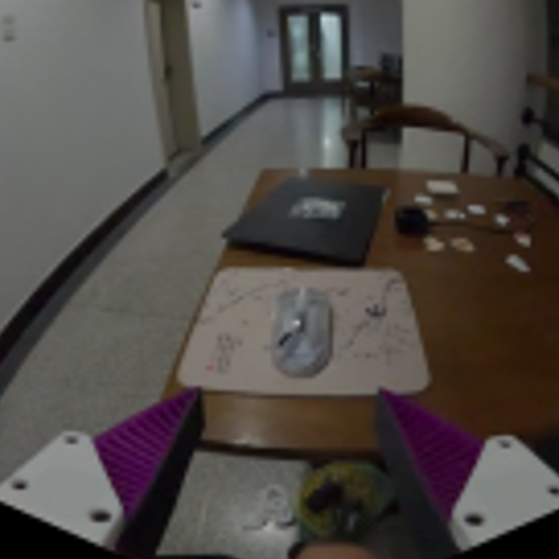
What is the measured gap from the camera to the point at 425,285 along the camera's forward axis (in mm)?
468

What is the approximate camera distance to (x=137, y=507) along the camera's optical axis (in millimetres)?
74

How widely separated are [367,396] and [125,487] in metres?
0.29

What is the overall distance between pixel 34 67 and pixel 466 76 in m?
2.19

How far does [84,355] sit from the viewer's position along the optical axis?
1.42 metres

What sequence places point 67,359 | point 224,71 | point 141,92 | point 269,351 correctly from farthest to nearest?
1. point 224,71
2. point 141,92
3. point 67,359
4. point 269,351

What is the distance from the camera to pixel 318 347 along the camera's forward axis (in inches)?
15.15

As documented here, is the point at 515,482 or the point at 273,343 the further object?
the point at 273,343

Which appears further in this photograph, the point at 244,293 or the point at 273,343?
the point at 244,293

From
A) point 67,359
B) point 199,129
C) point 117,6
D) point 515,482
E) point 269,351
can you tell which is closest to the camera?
point 515,482

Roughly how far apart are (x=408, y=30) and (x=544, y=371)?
1916 millimetres

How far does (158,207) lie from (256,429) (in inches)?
103.68

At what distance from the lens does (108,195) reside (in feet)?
7.42

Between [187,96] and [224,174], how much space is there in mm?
1157

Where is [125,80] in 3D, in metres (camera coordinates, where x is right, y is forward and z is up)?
(-1.149, 2.175, 1.453)

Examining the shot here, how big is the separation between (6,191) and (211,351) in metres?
1.64

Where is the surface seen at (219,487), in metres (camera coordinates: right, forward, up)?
(-0.190, 0.984, -0.653)

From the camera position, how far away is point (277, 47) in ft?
19.80

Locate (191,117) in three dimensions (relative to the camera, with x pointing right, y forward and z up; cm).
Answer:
(-98.3, 359.7, 177.6)

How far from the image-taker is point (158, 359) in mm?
1394

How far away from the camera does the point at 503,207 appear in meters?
0.66

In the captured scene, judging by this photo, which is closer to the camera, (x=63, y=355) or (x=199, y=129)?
(x=63, y=355)

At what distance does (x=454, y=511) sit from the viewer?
0.220 ft
